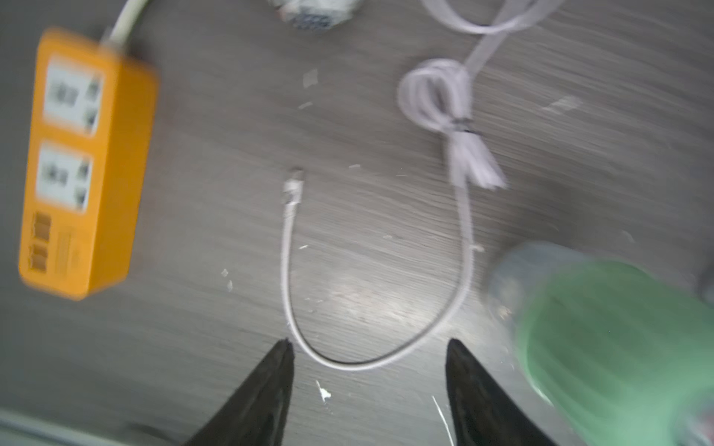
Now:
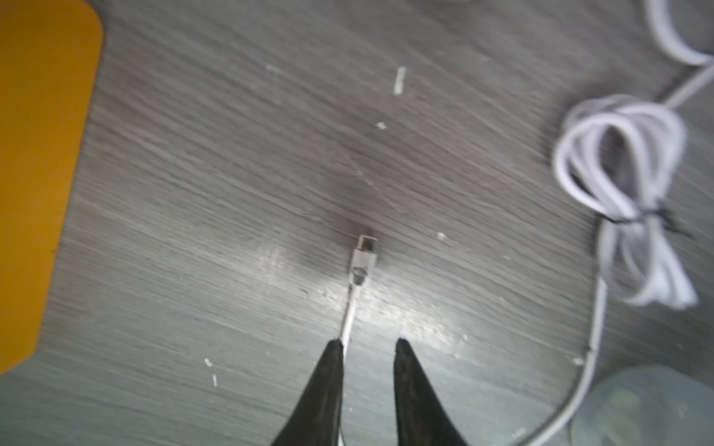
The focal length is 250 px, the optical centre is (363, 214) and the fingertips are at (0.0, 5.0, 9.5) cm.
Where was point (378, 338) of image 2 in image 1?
[330, 243]
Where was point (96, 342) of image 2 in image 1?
[161, 265]
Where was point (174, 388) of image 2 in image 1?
[207, 292]
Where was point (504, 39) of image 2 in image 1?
[368, 43]
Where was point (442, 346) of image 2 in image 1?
[375, 245]
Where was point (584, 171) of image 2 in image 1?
[424, 107]
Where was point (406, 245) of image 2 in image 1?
[336, 175]
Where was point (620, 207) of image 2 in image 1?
[448, 125]
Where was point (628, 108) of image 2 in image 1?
[430, 64]
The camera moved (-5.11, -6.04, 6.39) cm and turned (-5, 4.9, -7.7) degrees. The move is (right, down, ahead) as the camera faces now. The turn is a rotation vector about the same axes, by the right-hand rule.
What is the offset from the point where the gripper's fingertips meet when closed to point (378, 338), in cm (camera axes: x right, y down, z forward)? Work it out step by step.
Match in image 1: (330, 243)
Lens distortion: small
Without the rotation = (330, 243) rotated by (5, -4.9, 7.7) degrees = (306, 215)
Parallax in y = 215 - 338 = -123 px
Pixels from centre = 215 - 214 = 1 px
Depth = (focal length · move down - pixels from centre · move ahead) / parallax = (250 · (-6.04) - 1 · 6.39) / (-123) = (-1510 - 6.39) / (-123) = -1516.39 / (-123) = 12.3 cm
Right of the camera ≈ 0.7 cm
Down from the camera ≈ 5.8 cm
From the fingertips = (right, down, depth) - fingertips = (0.7, 5.8, 12.3) - (0.0, 5.0, 9.5) = (0.7, 0.8, 2.8) cm
Between the fingers? no
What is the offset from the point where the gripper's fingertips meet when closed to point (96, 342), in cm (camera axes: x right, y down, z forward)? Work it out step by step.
Match in image 1: (161, 265)
Lens distortion: small
Without the rotation = (161, 265) rotated by (5, -4.9, 7.7) degrees = (121, 215)
Parallax in y = 215 - 342 = -127 px
Pixels from centre = 215 - 214 = 1 px
Depth = (focal length · move down - pixels from centre · move ahead) / parallax = (250 · (-6.04) - 1 · 6.39) / (-127) = (-1510 - 6.39) / (-127) = -1516.39 / (-127) = 11.9 cm
Right of the camera ≈ -12.7 cm
Down from the camera ≈ 5.8 cm
From the fingertips = (right, down, depth) - fingertips = (-12.7, 5.8, 11.9) - (0.0, 5.0, 9.5) = (-12.7, 0.8, 2.4) cm
Between the fingers? no
